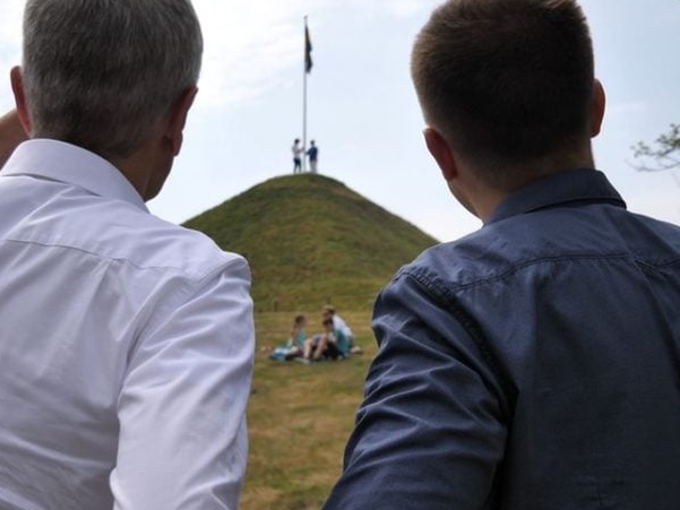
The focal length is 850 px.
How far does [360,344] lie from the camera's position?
18.4 meters

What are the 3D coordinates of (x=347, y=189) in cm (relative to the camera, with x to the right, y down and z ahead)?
(53, -442, 5722)

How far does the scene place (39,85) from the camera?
143 centimetres

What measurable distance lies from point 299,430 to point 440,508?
9.17 meters

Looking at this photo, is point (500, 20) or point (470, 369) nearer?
point (470, 369)

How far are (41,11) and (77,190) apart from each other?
0.31 m

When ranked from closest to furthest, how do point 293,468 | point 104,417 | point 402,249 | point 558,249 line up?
point 104,417 → point 558,249 → point 293,468 → point 402,249

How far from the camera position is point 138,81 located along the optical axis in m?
1.38

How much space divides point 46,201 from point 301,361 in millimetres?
14763

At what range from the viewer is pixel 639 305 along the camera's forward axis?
132 centimetres

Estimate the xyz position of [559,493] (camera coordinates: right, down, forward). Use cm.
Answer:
(31, 34, 120)

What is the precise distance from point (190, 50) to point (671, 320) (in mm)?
904

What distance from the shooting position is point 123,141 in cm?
142

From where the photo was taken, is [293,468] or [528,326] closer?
[528,326]

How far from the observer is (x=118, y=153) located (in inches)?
56.4

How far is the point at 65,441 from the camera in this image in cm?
116

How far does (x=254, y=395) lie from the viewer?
12.7m

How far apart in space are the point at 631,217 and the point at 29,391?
104 centimetres

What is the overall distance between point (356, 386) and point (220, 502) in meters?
12.0

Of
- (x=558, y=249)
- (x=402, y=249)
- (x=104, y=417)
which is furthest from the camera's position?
(x=402, y=249)

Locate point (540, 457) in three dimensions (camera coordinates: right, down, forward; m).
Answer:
(0.29, 0.29, 1.21)

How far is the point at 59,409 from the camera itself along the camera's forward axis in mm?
1154
